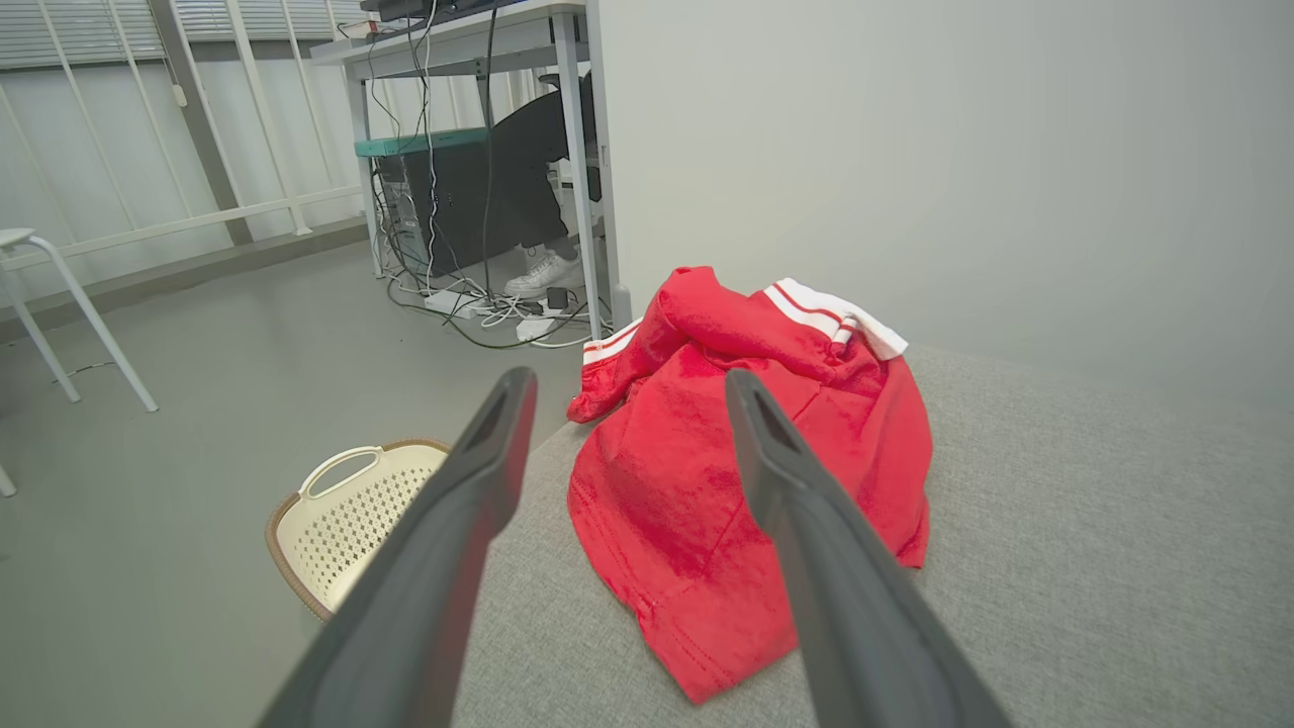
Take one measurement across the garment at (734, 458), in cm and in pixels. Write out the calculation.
Real size ≈ 23.4 cm
Opposite edges: (587, 554), (906, 348)
Size in pixels = √((906 - 587)² + (554 - 348)²) = 380 px
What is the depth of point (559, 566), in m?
0.259
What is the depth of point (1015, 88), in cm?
54.7
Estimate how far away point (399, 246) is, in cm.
187.5
